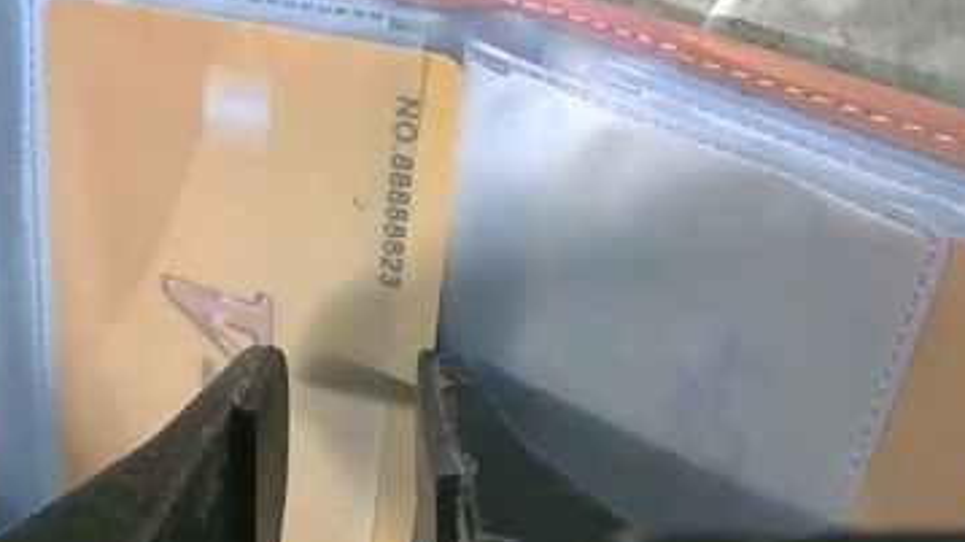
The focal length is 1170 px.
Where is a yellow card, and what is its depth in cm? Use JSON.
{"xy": [252, 141], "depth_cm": 14.2}
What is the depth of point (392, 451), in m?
0.153
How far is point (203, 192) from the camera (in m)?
0.146
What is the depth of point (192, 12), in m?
0.138
